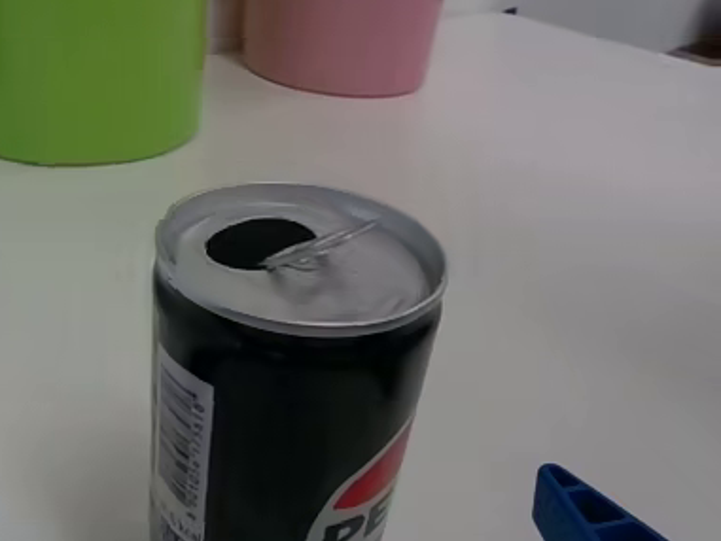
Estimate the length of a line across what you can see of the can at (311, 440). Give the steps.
Real size ≈ 4.7 cm
Endpoints: (153, 438), (405, 442)
Apparent size = √((405 - 153)² + (442 - 438)²) = 252 px
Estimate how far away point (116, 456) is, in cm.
22.6
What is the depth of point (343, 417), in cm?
12.1
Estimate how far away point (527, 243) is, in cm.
37.2
